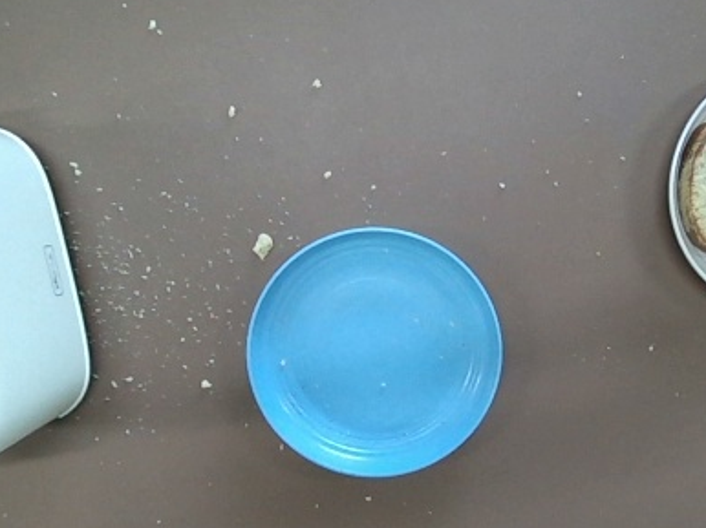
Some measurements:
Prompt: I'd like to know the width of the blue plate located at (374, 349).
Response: 20.0 cm.

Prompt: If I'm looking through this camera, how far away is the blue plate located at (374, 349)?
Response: 56.9 cm.

